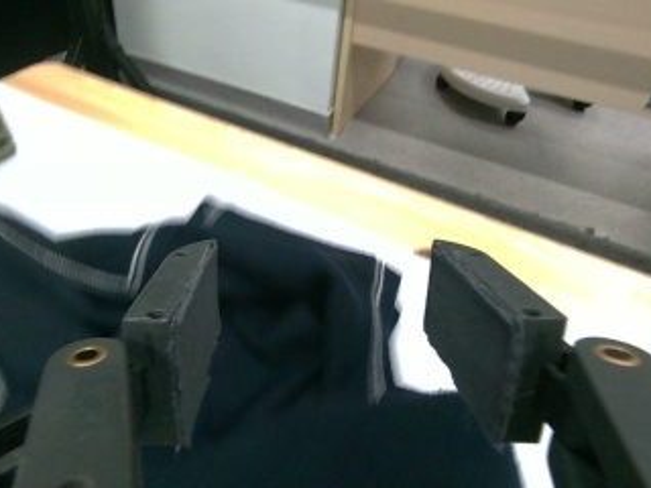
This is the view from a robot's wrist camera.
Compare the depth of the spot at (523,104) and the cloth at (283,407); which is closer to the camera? The cloth at (283,407), by the look of it.
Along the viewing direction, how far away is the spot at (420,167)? Roughly 58.0 in from the viewpoint.
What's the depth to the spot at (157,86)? Its depth is about 66.1 in.
